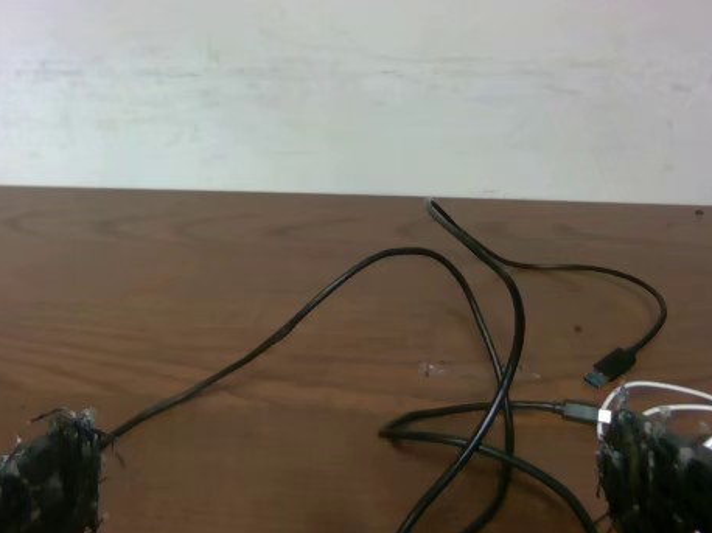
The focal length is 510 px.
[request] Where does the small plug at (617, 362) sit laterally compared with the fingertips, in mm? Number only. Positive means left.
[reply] -193
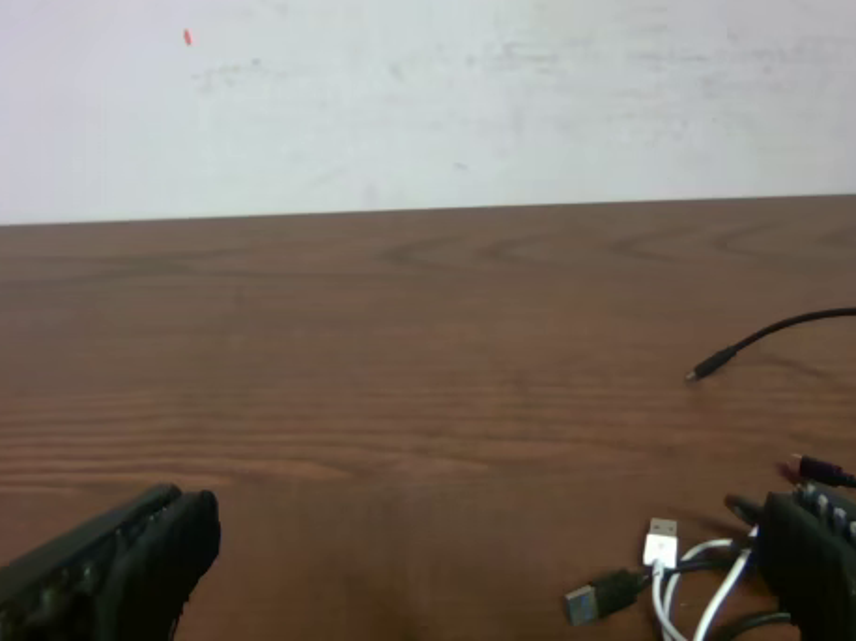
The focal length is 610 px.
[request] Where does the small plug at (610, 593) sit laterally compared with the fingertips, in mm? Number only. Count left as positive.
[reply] -49
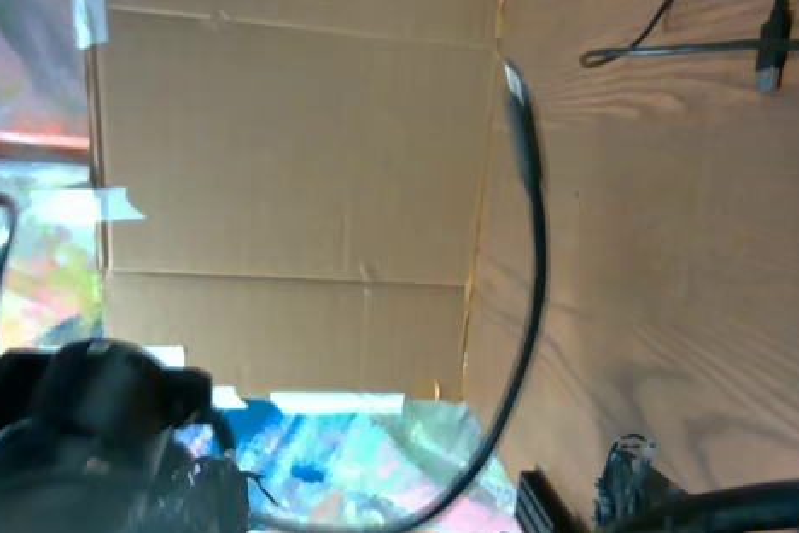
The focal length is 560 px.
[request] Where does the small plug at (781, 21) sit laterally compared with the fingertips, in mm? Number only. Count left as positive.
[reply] -208
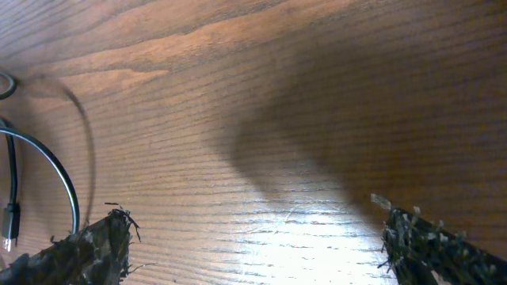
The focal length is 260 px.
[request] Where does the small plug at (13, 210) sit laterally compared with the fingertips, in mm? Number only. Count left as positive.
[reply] +223
